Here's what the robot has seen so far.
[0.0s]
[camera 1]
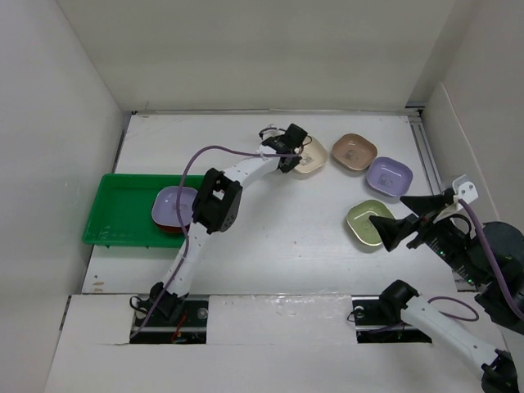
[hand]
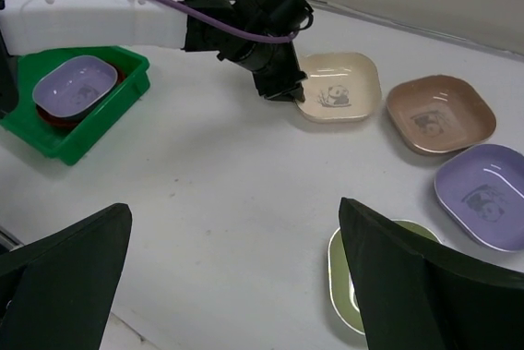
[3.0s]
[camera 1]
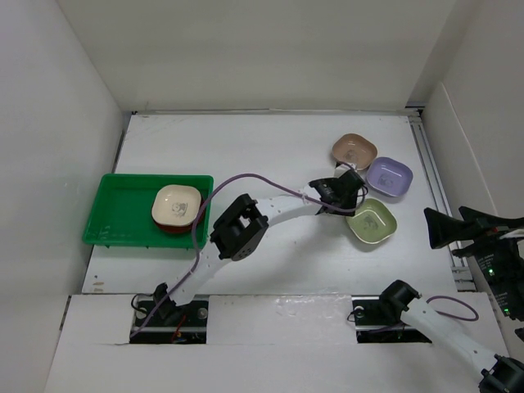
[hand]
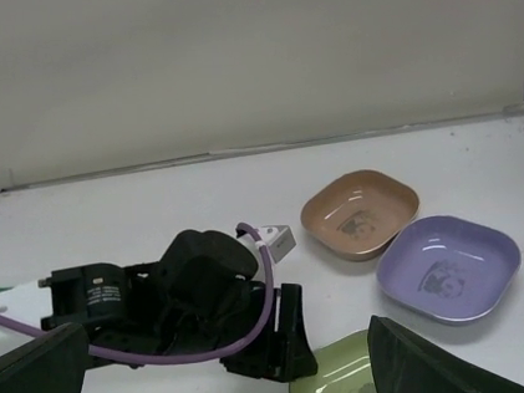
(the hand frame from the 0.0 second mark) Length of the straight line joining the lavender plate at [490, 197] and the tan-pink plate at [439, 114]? 15.6cm.
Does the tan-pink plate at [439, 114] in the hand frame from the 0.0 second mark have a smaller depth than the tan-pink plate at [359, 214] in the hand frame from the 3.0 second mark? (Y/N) Y.
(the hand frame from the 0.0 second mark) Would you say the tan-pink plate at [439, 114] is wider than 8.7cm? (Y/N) Y.
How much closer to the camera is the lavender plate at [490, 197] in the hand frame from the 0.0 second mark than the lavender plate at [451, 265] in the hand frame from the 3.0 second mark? 10.2cm.
